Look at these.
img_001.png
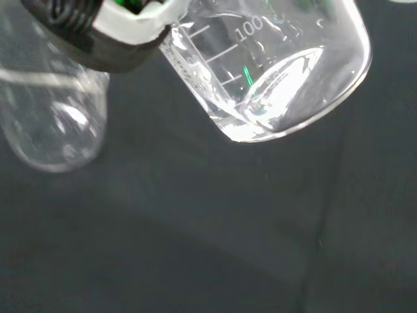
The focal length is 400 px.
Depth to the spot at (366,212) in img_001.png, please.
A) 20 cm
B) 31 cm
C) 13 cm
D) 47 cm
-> B)
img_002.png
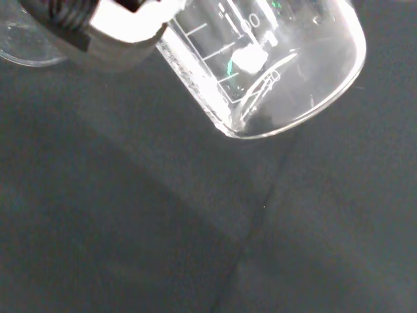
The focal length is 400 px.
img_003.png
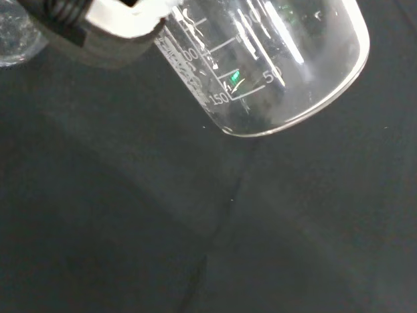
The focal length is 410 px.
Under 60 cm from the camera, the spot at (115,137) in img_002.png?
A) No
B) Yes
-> B)
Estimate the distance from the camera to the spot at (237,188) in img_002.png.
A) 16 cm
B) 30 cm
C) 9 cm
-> B)
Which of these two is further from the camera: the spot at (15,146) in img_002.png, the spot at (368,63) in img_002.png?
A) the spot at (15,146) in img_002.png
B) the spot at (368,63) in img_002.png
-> B)
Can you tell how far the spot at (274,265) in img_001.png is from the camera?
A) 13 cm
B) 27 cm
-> B)
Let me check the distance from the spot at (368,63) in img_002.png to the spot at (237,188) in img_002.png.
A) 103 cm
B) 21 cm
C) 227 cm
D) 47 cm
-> B)
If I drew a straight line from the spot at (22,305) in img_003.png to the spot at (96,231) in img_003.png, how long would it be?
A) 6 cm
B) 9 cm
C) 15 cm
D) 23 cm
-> A)
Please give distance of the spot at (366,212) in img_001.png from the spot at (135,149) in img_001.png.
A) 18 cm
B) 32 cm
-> A)
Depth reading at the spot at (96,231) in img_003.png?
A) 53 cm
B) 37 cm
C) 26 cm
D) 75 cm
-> C)
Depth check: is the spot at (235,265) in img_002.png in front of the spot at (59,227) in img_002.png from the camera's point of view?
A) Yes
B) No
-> B)
